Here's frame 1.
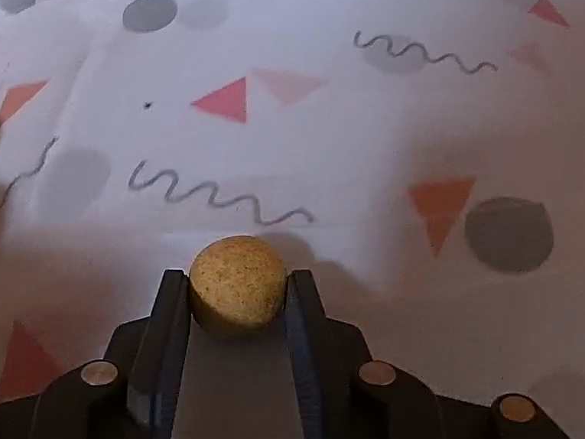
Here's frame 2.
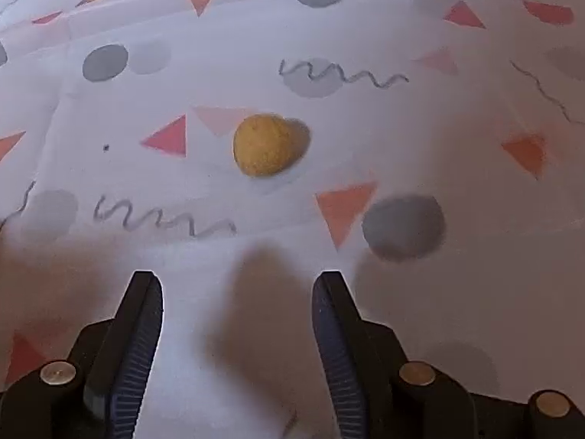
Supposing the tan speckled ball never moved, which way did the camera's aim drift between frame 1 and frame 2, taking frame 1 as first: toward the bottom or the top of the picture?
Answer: the bottom
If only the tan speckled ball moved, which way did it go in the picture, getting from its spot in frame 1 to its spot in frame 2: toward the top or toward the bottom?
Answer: toward the top
